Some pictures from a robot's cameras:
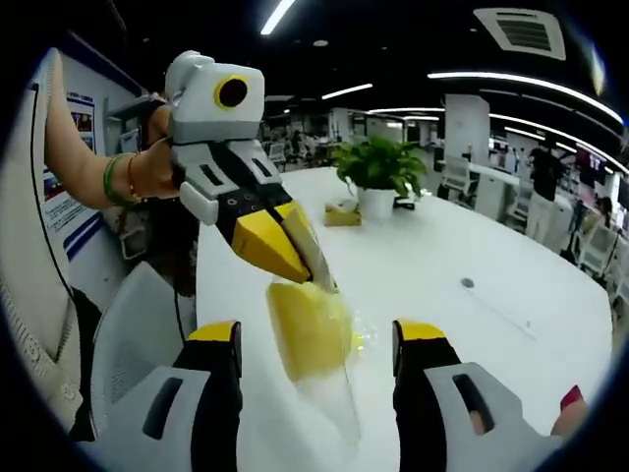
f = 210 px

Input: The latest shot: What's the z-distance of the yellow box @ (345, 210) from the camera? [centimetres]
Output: Its depth is about 71.8 cm.
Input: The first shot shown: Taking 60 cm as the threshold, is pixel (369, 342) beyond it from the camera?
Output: no
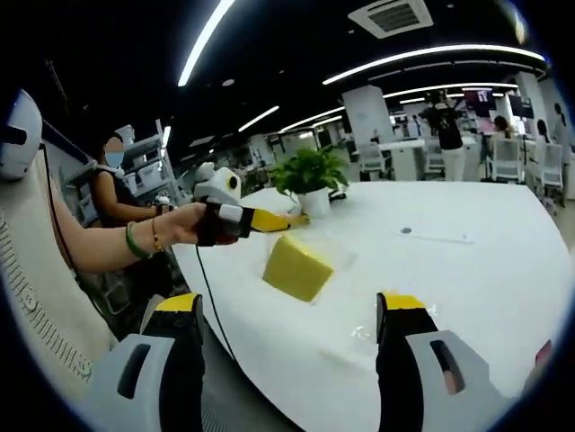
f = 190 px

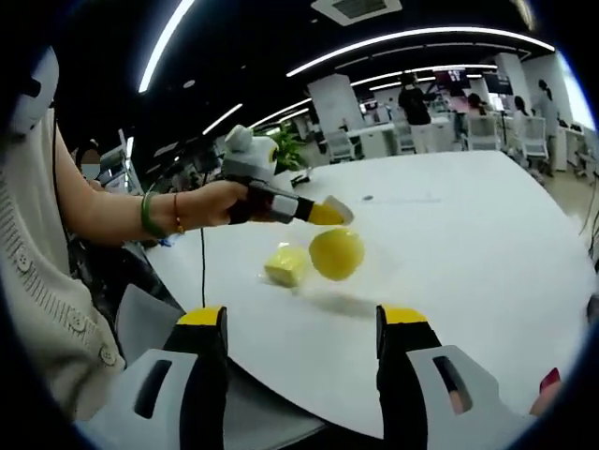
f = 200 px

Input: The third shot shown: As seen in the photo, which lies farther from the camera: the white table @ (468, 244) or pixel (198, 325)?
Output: The white table @ (468, 244) is more distant.
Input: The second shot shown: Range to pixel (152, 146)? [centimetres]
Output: The camera is 195.2 cm from pixel (152, 146).
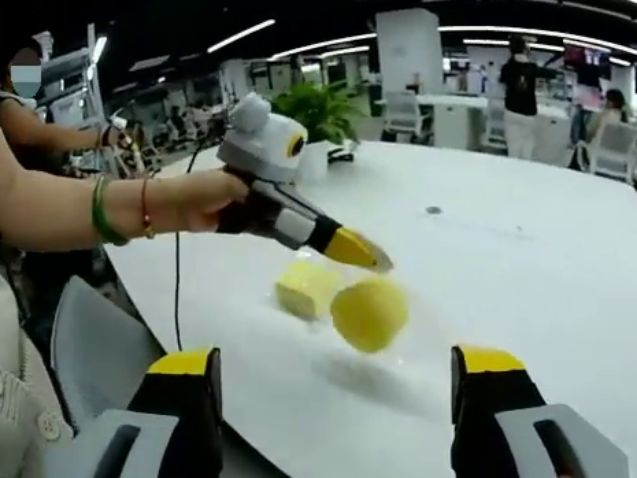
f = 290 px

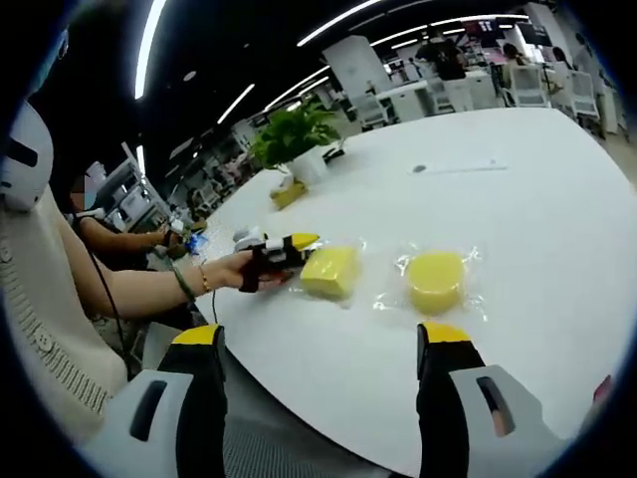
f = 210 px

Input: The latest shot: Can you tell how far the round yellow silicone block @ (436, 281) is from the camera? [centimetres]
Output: Maybe 22.2 cm.
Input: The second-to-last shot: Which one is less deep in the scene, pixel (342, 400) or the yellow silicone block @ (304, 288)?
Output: Pixel (342, 400) is closest.
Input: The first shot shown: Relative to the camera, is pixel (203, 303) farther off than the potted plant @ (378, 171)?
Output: no
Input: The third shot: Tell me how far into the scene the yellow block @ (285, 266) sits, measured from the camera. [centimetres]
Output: 39.2 cm or so.
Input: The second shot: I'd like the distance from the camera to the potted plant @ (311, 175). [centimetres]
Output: About 77.4 cm from the camera.
